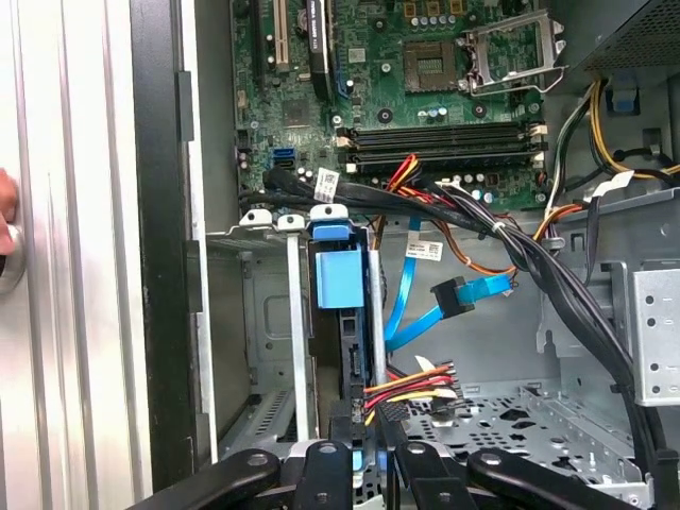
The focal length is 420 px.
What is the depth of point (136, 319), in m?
0.36
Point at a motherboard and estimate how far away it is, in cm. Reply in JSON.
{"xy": [351, 85], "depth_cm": 32.7}
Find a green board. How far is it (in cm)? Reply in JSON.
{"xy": [282, 114], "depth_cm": 33.8}
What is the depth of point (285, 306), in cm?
35.0
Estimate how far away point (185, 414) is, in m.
0.18
